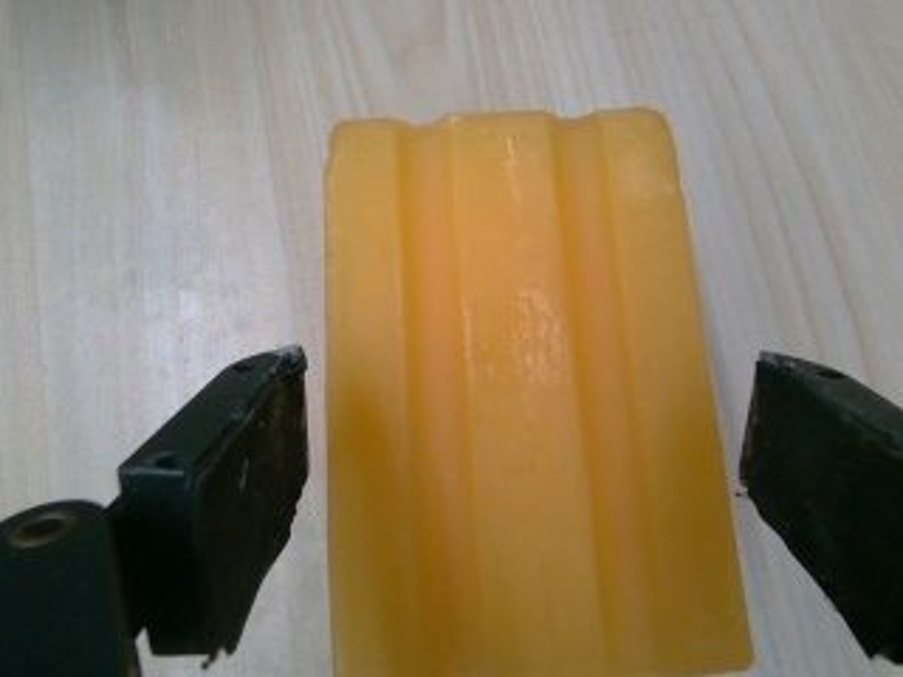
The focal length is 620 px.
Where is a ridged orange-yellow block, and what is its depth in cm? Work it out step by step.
Pixel: (534, 543)
Endpoints: (329, 404), (709, 388)
Size in the image = sqrt((709 - 329)^2 + (404 - 388)^2) = 380 px
True size ≈ 7.0 cm
Distance = focal length * true size / size in the image = 620 * 7.0 / 380 = 11.4 cm
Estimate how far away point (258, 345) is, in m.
0.20
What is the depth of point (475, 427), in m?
0.11
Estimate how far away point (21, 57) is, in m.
0.23
